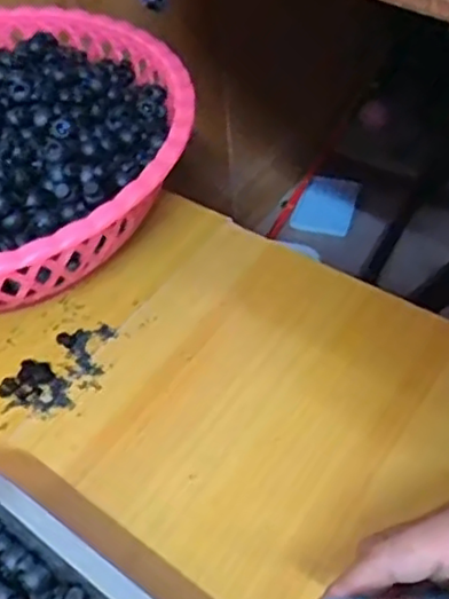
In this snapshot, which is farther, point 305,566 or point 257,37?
point 257,37

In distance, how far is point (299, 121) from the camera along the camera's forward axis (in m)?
1.259

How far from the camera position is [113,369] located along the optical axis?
502mm

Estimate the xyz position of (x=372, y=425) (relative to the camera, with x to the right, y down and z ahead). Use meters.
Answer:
(0.091, 0.077, 0.457)

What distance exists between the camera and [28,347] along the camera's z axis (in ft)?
1.685

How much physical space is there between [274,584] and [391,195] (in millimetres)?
1043

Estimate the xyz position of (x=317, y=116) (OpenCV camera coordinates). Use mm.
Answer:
(155, -304, 1234)

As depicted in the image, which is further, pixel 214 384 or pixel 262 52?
pixel 262 52

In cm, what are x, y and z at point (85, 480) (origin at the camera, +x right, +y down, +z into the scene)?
(-8.1, 10.6, 44.8)

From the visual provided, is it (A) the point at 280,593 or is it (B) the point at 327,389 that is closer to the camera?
(A) the point at 280,593

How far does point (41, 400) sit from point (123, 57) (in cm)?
27.5

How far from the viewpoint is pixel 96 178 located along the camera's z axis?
465mm

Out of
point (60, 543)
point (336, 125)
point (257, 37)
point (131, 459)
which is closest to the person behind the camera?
point (60, 543)

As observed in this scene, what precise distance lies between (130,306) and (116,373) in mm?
57

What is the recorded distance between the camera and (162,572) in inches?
16.24

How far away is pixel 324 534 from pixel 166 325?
0.602 feet

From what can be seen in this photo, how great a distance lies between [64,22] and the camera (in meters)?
0.609

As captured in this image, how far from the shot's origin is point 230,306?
1.735ft

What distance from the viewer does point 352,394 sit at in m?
0.471

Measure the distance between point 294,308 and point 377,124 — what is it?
32.29 inches

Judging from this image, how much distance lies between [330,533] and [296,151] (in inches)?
40.12

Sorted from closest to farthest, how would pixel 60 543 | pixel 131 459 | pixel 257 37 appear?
pixel 60 543 → pixel 131 459 → pixel 257 37

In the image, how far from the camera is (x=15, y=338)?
0.519 metres
